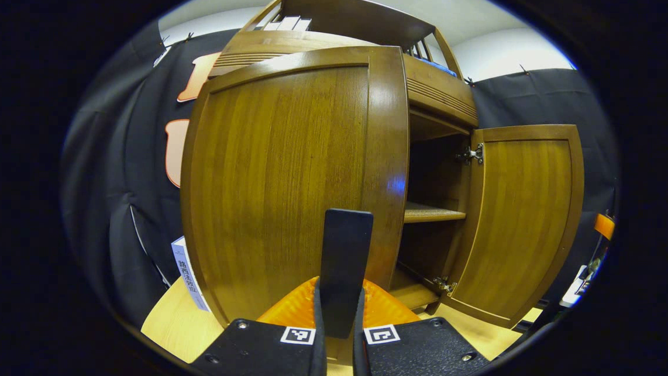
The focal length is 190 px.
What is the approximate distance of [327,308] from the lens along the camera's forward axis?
0.358 ft

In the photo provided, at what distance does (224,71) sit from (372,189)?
0.963 feet

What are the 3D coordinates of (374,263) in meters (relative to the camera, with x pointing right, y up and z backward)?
(0.032, -0.069, -0.137)

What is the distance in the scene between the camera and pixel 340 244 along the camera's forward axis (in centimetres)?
10.8

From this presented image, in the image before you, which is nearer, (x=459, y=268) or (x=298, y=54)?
(x=298, y=54)

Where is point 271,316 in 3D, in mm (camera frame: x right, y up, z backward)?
(-35, -79, -75)

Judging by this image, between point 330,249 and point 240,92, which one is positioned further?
point 240,92

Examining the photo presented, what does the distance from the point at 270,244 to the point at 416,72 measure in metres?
0.406

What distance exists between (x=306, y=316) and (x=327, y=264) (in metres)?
0.041

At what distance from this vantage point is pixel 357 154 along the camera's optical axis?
0.478 feet

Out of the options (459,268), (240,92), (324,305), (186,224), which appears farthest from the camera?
(459,268)

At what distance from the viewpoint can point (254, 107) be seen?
16.6 cm

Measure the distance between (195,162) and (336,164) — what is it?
0.184m

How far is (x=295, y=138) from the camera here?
15.6cm

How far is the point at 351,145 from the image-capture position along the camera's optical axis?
14.7 cm

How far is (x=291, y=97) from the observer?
0.156m

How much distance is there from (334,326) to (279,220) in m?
0.113

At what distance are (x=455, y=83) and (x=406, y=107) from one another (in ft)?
1.131

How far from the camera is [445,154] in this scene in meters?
0.420

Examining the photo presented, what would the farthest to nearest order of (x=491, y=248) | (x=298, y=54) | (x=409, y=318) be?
(x=491, y=248) > (x=298, y=54) > (x=409, y=318)

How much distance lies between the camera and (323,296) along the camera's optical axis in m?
0.110

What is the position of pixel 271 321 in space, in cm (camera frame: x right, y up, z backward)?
(-3.3, -7.9, -7.0)
